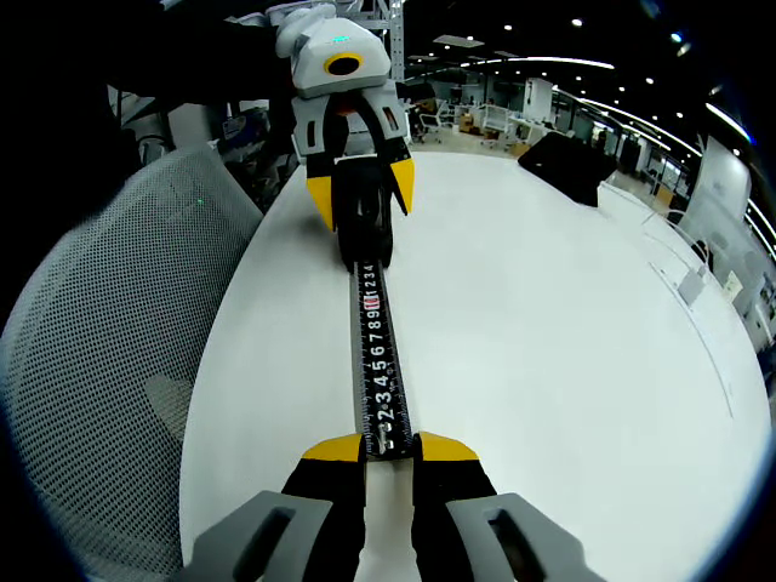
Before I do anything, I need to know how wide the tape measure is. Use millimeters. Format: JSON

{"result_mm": 24}

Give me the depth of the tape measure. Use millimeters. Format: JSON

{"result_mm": 118}

